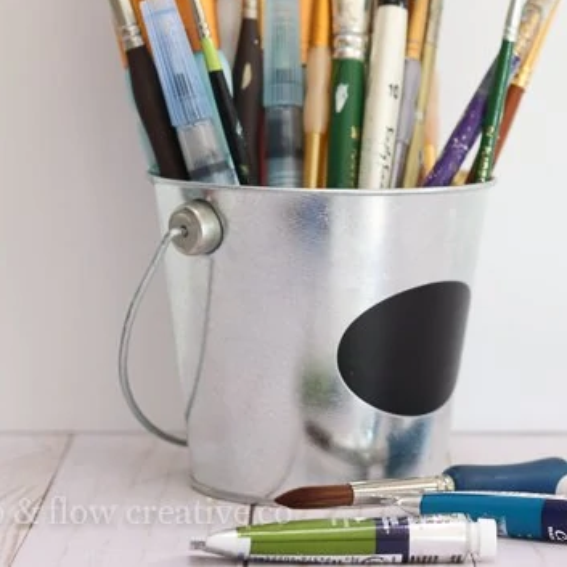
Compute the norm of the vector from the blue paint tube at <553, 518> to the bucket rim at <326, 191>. 0.145 m
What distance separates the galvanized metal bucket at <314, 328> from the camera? 0.843 m
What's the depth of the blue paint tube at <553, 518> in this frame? 0.820 m
